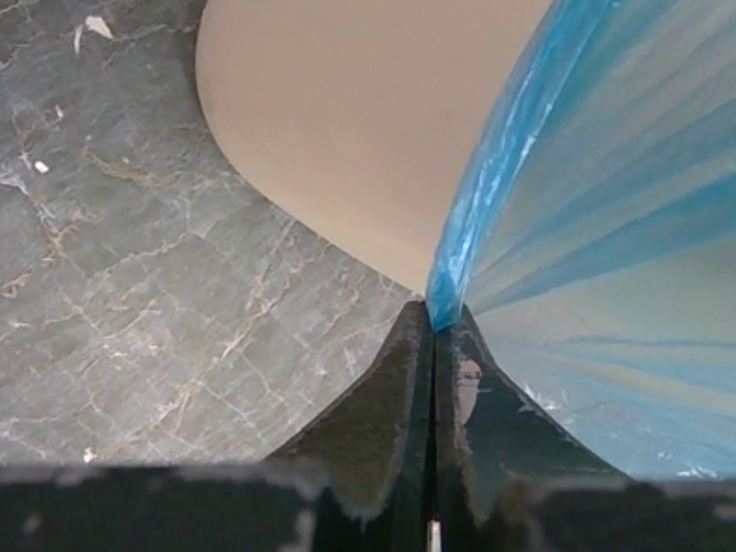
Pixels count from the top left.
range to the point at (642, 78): 16.1 centimetres.
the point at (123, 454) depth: 26.3 centimetres.
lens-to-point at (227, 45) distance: 23.5 centimetres.
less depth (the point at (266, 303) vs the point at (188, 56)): The point at (188, 56).
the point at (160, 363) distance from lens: 26.3 centimetres.
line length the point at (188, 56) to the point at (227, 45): 1.6 centimetres.
